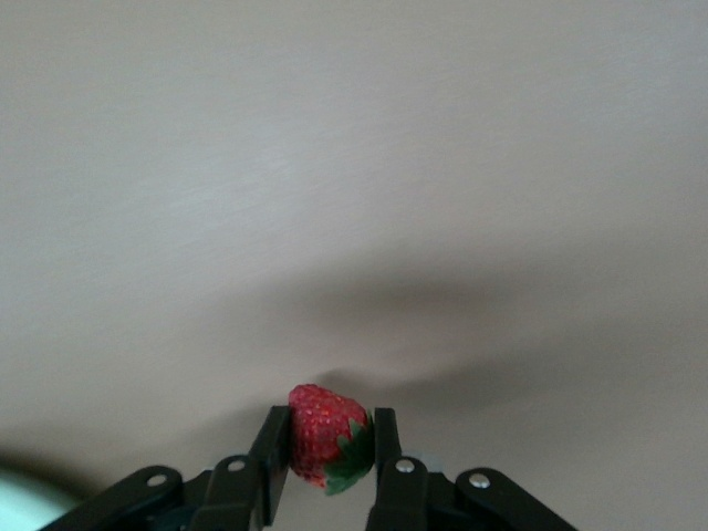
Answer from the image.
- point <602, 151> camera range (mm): 189
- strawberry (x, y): <324, 434>
